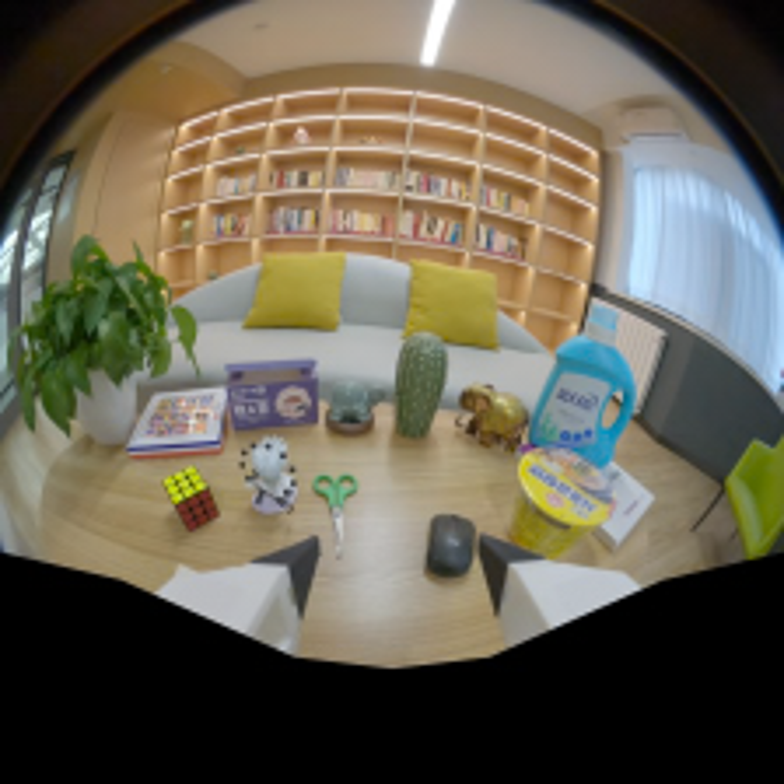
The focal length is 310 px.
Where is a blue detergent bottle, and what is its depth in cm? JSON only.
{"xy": [582, 404], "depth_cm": 45.5}
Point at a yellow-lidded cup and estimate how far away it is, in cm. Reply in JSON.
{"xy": [561, 495], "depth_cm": 31.6}
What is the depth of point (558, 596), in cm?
6.3
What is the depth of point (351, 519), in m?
0.39
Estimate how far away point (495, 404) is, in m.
0.53
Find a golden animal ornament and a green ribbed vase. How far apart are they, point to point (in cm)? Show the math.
Golden animal ornament: pixel (491, 414), depth ≈ 53.5 cm
Green ribbed vase: pixel (421, 383), depth ≈ 50.2 cm
Offset across the image ≈ 14.3 cm
Depth offset = 53.5 - 50.2 = 3.3 cm
Distance = √(offset across the image² + depth offset²) = √(14.3² + 3.3²) = 14.7 cm
